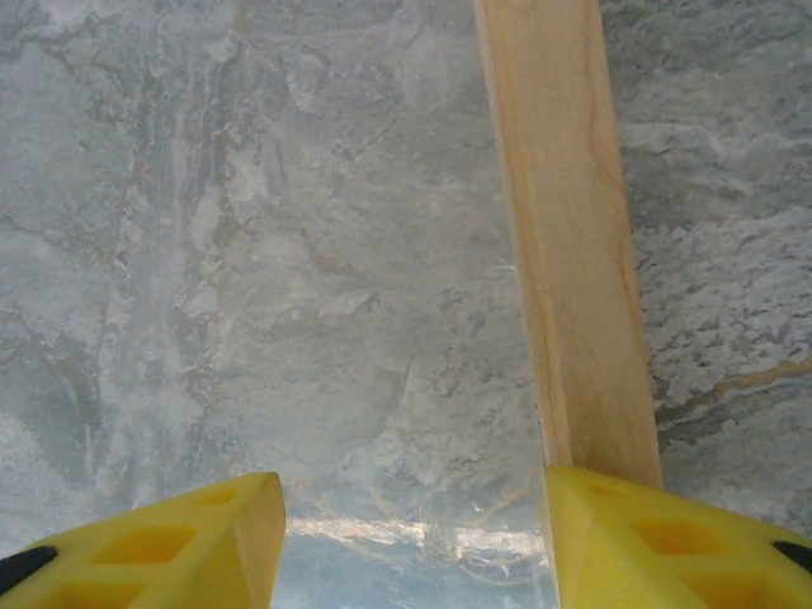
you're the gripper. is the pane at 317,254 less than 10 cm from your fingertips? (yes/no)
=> Yes
